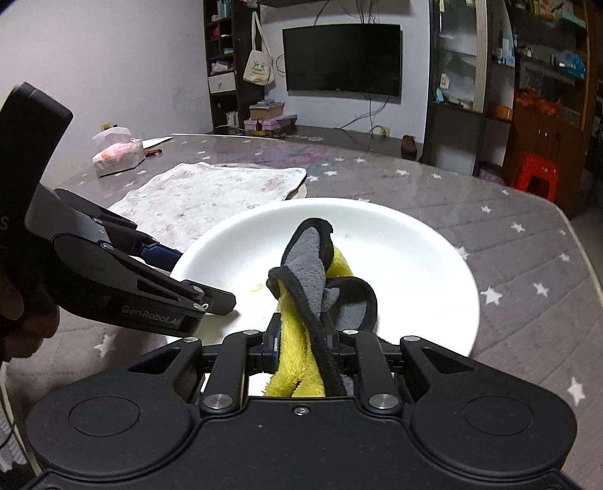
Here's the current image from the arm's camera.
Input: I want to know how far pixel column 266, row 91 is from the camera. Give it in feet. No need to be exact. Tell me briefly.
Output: Roughly 8 ft from the viewpoint.
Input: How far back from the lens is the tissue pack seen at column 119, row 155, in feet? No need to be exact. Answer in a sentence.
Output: I'd say 2 ft.
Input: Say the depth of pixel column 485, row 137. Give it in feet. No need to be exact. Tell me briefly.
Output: Close to 5 ft.
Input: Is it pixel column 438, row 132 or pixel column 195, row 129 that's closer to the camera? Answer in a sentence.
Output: It looks like pixel column 438, row 132 is nearer.
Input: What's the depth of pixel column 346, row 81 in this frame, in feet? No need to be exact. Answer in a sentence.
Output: I'd say 7 ft.
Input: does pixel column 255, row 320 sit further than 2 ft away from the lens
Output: no
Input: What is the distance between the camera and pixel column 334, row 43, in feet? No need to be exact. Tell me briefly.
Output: Approximately 6 ft.
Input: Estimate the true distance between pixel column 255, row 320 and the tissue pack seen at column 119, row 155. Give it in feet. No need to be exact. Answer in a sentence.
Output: That's roughly 2 ft.
